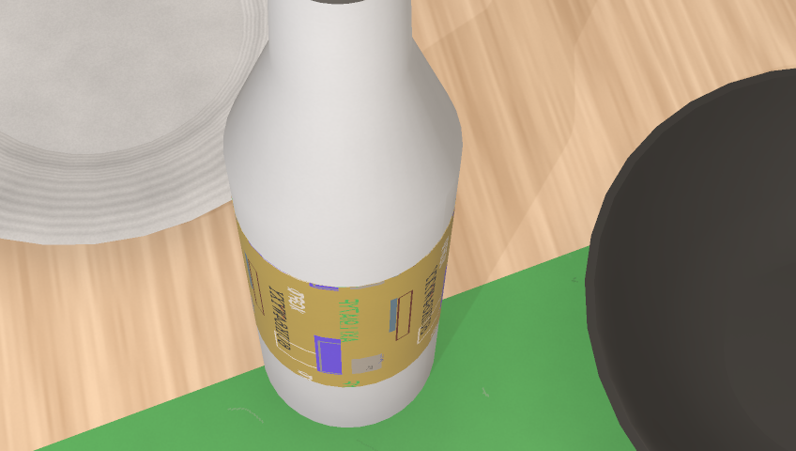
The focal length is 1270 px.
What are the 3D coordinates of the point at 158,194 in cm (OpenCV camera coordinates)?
(-8.5, -1.1, 45.4)

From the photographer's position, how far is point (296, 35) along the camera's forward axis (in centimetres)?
25.9

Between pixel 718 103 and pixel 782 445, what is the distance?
11.7 centimetres

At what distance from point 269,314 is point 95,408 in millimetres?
99

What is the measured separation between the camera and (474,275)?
1.495 feet

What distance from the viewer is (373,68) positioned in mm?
267

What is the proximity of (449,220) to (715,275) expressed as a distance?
15.6 cm

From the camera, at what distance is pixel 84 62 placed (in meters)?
0.488

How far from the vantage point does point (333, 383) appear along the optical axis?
391mm

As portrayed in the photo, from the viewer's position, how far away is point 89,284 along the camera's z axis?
17.74 inches

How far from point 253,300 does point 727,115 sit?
0.182 meters

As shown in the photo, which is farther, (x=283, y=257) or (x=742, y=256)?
(x=742, y=256)

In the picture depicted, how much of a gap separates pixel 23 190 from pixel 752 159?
0.854ft

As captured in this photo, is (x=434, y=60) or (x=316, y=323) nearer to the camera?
(x=316, y=323)

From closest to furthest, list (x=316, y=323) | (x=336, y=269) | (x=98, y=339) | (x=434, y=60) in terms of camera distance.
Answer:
(x=336, y=269)
(x=316, y=323)
(x=98, y=339)
(x=434, y=60)

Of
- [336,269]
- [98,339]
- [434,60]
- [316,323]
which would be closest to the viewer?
[336,269]

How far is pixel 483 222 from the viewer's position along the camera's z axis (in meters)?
0.466

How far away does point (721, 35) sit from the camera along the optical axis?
0.506 meters

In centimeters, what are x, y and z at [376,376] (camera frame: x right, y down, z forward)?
(-0.6, 4.6, 38.9)

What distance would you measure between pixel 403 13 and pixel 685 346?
22.0 centimetres

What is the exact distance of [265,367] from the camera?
0.435 meters

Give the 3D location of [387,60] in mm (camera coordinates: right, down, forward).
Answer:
(-2, -35, 268)
